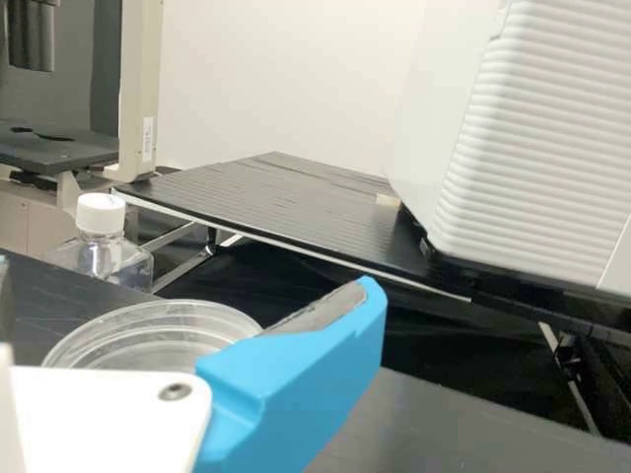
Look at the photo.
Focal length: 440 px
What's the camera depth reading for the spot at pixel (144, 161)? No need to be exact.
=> 528 mm
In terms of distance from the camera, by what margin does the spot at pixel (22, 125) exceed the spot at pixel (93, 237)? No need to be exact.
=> 175 mm
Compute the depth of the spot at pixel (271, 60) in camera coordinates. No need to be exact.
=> 1045 mm
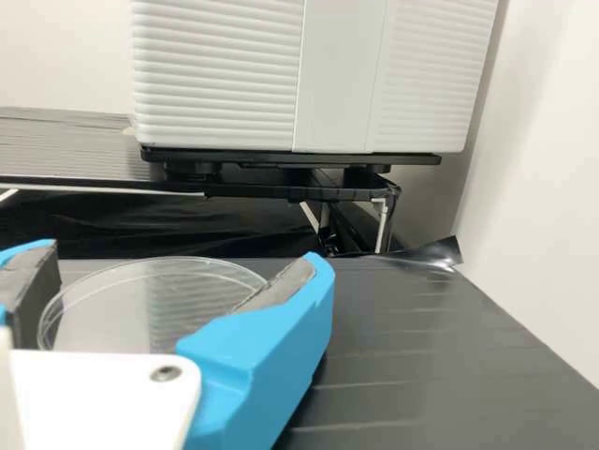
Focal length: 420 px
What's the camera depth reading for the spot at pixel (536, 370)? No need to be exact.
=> 167 mm
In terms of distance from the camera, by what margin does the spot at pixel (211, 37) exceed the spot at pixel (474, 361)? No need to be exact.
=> 146 mm
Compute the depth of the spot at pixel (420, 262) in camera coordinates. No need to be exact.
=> 260 mm
